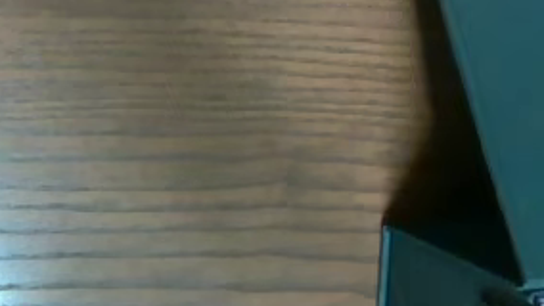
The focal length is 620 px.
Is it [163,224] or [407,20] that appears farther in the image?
[407,20]

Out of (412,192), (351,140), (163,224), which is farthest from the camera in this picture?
(412,192)

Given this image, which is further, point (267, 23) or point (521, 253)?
point (267, 23)

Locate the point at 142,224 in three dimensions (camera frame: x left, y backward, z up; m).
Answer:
(0.054, -0.255, -0.029)

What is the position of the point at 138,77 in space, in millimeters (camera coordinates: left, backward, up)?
(53, -241, 30)

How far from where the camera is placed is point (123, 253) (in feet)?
0.833

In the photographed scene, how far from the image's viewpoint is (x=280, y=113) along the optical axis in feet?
0.896

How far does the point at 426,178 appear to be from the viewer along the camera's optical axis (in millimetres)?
315

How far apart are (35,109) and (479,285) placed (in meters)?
0.180

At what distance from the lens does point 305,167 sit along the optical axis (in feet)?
0.932

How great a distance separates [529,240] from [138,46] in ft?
0.519

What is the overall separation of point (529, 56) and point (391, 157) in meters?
0.073

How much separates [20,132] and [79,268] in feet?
0.200

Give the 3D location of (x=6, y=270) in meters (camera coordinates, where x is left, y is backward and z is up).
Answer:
(0.103, -0.233, -0.046)

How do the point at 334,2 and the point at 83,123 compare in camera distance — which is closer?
the point at 83,123

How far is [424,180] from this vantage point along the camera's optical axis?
1.034 ft

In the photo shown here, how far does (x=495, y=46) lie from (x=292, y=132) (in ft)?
0.288

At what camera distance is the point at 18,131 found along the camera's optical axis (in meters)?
0.224

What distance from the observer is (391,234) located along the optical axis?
301 millimetres

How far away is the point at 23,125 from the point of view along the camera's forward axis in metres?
0.225

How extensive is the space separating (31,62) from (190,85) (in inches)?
2.54

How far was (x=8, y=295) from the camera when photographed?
236 millimetres

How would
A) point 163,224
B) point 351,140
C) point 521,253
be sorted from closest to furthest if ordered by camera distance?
1. point 521,253
2. point 163,224
3. point 351,140
